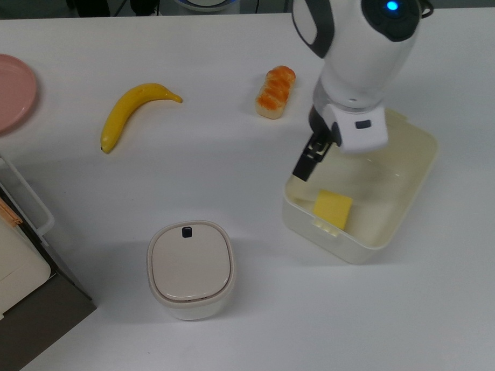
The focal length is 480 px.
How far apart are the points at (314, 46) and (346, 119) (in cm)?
10.1
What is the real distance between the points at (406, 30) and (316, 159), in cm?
24.2
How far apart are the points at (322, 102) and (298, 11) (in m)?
0.118
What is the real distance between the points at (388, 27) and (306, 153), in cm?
24.3
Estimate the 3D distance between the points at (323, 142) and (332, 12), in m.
0.210
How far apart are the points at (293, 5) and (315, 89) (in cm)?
11.1
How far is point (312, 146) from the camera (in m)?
0.728
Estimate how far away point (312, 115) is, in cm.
69.6
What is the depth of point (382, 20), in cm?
50.5
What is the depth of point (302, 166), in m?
0.732
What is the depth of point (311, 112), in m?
0.697
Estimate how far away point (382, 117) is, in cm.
62.9
